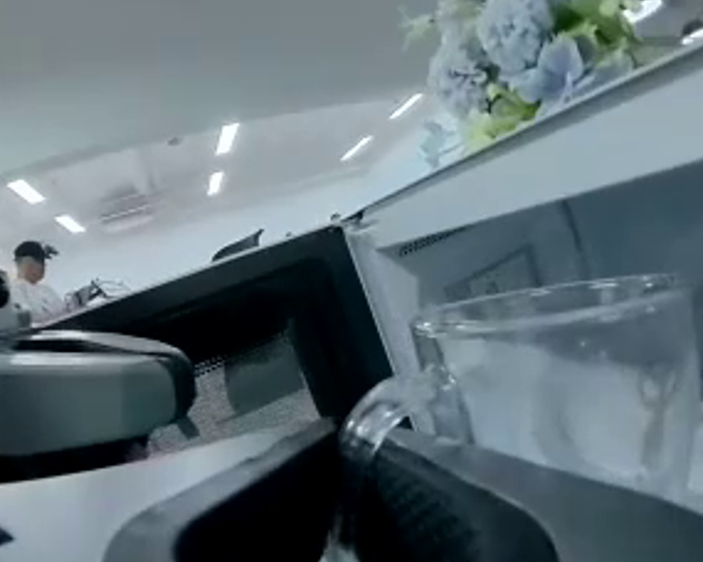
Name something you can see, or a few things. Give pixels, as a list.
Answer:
- clear glass cup (580, 380)

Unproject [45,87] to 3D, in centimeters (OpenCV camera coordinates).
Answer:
(-207.4, -123.5, 187.3)

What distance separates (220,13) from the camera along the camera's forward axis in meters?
2.216

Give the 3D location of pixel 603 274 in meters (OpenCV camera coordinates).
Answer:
(0.290, -0.001, 0.383)

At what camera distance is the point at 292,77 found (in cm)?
272.0

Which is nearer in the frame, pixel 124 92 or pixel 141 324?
pixel 141 324

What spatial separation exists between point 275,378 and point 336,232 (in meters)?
0.118

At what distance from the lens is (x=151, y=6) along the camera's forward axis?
6.484 ft

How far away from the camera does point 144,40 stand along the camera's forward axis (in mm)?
2066

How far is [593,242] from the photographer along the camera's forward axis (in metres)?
0.380

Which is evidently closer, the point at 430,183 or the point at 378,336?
the point at 430,183

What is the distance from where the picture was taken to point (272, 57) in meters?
2.566

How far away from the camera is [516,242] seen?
365 millimetres

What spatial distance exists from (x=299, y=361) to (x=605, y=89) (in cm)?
24.9

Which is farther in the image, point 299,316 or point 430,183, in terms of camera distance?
point 299,316

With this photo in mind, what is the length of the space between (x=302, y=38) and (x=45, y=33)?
1.898 m

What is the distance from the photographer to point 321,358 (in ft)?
0.917

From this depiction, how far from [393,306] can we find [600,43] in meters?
0.214
